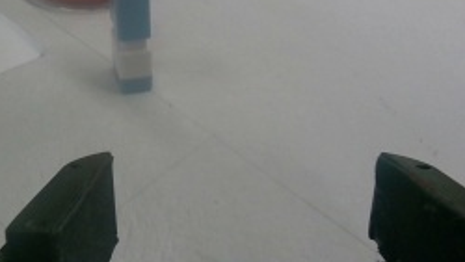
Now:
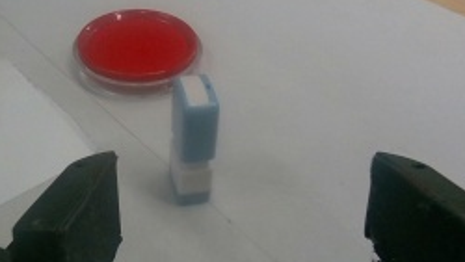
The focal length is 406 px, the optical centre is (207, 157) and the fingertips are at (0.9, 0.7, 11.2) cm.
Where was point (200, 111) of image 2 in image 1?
out of view
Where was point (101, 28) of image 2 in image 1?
out of view
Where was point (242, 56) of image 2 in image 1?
out of view
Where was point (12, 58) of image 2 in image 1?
out of view
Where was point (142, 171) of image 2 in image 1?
[87, 68]
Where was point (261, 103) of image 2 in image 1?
[205, 14]
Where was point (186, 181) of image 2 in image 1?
[126, 63]
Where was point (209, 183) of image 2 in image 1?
[149, 68]
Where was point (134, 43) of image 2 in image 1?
out of view
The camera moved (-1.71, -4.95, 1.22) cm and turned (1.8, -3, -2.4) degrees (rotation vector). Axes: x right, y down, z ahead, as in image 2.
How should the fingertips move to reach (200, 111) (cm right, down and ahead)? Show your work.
Match in image 1: out of view, so can't triangulate
Estimated depth ≈ 15.2 cm
Right of the camera = (x - centre x) × depth / focal length = (200 - 207) × 15.2 / 406 = -0.3 cm
Down from the camera = (y - centre y) × depth / focal length = (111 - 157) × 15.2 / 406 = -1.7 cm
From the fingertips = (right, down, depth) - fingertips = (-0.3, -1.7, 15.2) - (0.9, 0.7, 11.2) = (-1.2, -2.4, 4.0) cm
If I closed now, would that point be between the fingertips? no
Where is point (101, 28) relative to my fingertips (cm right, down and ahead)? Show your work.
Match in image 1: out of view, so can't triangulate
Estimated depth ≈ 26.3 cm
Right of the camera = (x - centre x) × depth / focal length = (101 - 207) × 26.3 / 406 = -6.9 cm
Down from the camera = (y - centre y) × depth / focal length = (28 - 157) × 26.3 / 406 = -8.4 cm
From the fingertips = (right, down, depth) - fingertips = (-6.9, -8.4, 26.3) - (0.9, 0.7, 11.2) = (-7.8, -9.1, 15.1) cm
If I closed now, would that point be between the fingertips? no
